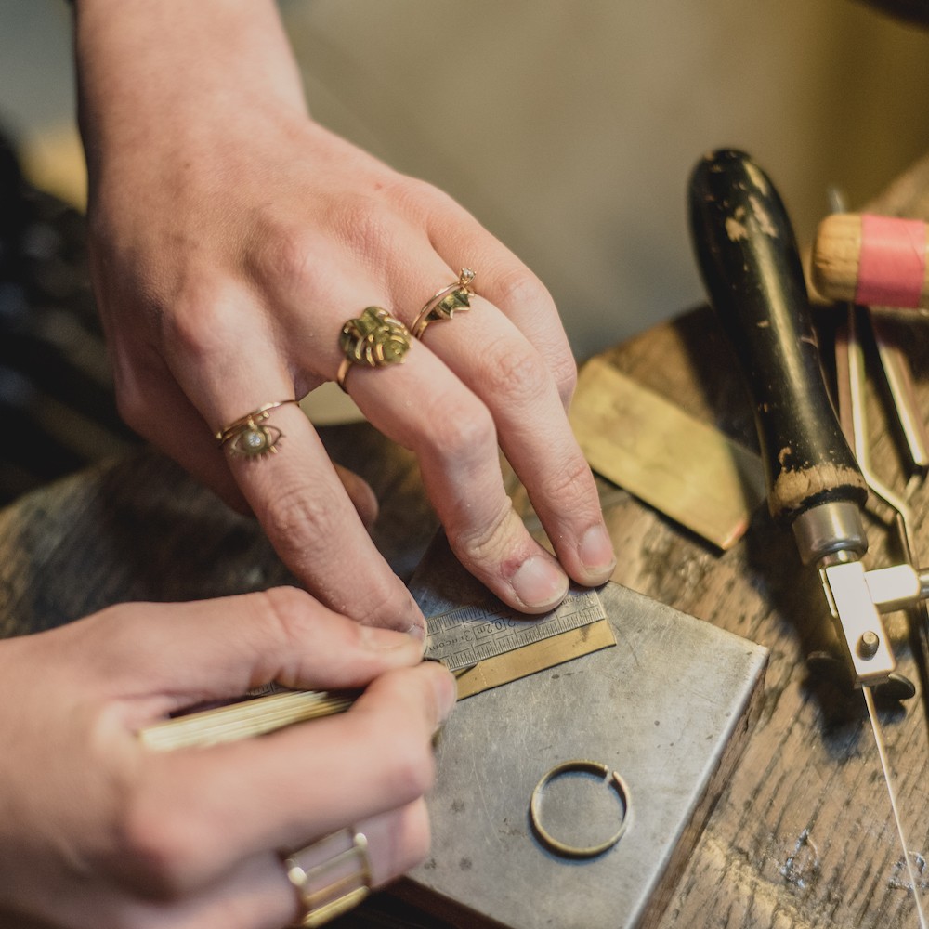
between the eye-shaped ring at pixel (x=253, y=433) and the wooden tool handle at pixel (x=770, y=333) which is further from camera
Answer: The wooden tool handle.
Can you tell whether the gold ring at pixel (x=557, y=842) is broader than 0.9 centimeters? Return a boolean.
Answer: True
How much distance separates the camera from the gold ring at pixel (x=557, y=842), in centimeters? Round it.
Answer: 28 centimeters.
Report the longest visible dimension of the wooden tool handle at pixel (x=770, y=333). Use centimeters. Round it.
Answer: 9 centimeters.
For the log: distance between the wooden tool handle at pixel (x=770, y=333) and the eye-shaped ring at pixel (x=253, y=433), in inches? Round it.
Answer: 5 inches.
